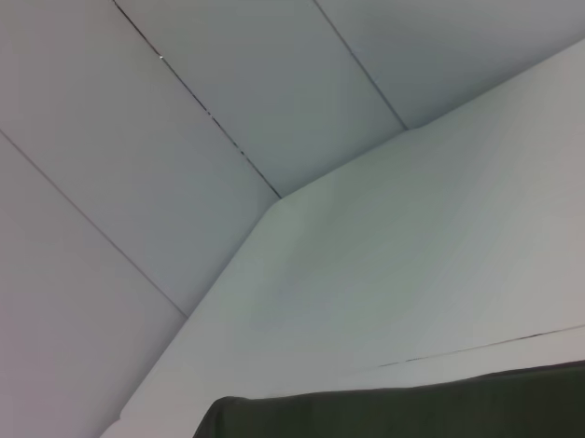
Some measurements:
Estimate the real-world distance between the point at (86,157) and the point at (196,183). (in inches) 9.1
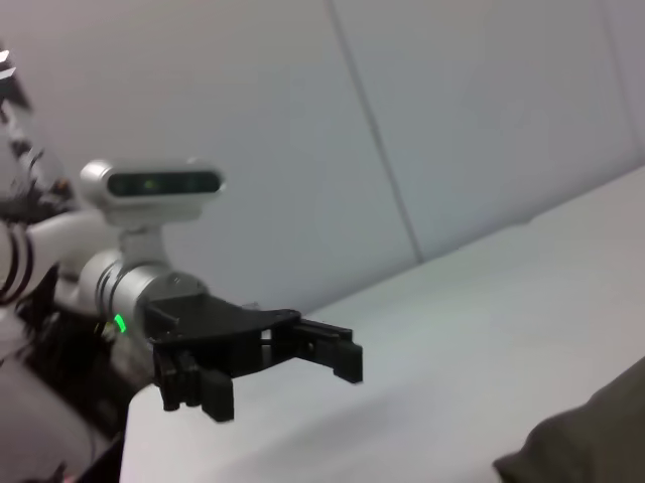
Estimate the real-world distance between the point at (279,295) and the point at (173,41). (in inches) 14.0
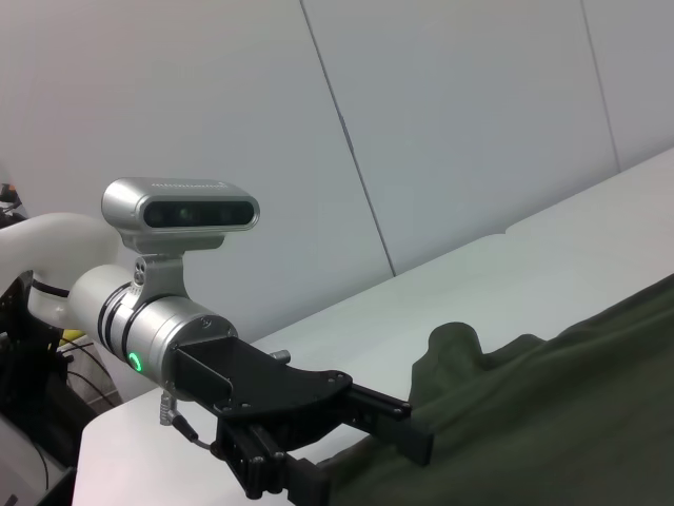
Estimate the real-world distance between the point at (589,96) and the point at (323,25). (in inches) 16.0
